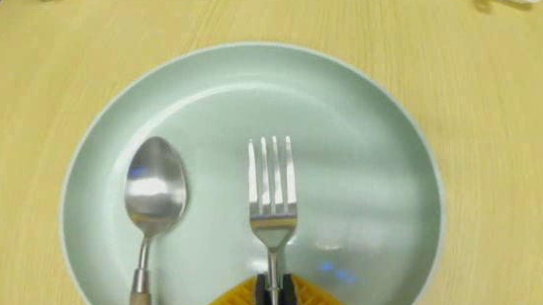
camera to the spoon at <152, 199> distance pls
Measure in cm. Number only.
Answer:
16.7
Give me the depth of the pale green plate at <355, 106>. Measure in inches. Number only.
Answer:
7.1
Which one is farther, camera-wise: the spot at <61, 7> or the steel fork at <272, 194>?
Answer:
spot at <61, 7>
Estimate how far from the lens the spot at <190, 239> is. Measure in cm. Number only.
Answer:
16.6
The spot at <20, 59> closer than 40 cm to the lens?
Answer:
Yes
